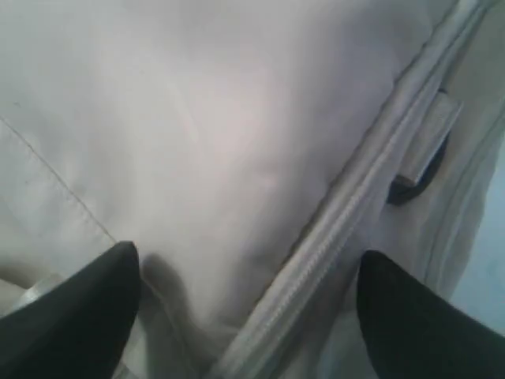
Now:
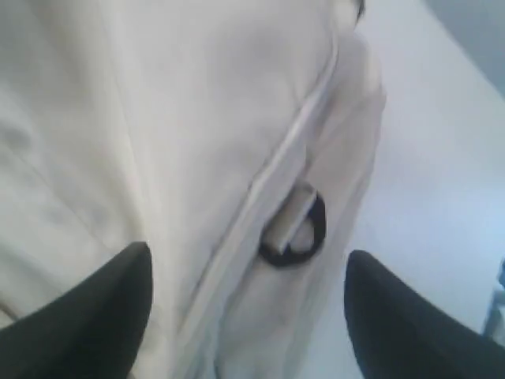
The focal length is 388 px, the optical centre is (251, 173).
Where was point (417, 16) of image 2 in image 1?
out of view
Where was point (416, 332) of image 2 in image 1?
on the gripper
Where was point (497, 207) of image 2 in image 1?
out of view
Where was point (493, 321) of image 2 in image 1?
out of view
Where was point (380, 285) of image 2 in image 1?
on the gripper
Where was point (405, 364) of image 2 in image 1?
on the gripper
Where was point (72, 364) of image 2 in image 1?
on the gripper
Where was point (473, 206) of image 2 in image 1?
out of view
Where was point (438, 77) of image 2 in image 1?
out of view
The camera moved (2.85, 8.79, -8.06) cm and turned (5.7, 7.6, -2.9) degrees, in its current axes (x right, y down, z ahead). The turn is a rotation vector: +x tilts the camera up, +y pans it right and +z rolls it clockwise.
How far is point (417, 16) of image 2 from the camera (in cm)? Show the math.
Same point in image 1: out of view, so can't triangulate
Depth ≈ 50.8 cm
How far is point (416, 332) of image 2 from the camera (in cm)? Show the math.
Same point in image 1: it moves with the camera, so can't triangulate
Depth ≈ 7.6 cm
